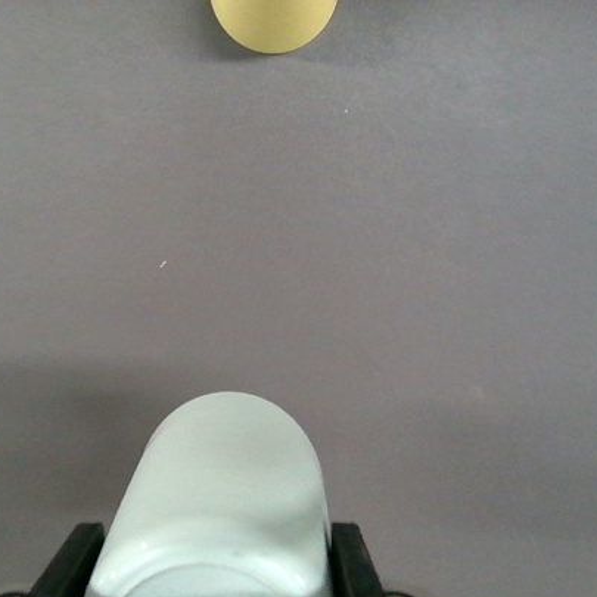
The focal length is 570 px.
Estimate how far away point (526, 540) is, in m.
0.419
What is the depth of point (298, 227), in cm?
37.1
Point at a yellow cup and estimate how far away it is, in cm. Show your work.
Position in the image: (276, 22)
Endpoints: (221, 28), (325, 28)
Size in pixels = 325 - 221 = 104 px
True size ≈ 6.1 cm
Depth = focal length · true size / size in pixels = 570 · 6.1 / 104 = 33.4 cm
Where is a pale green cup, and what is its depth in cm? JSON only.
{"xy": [221, 516], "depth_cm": 12.6}
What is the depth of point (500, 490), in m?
0.410
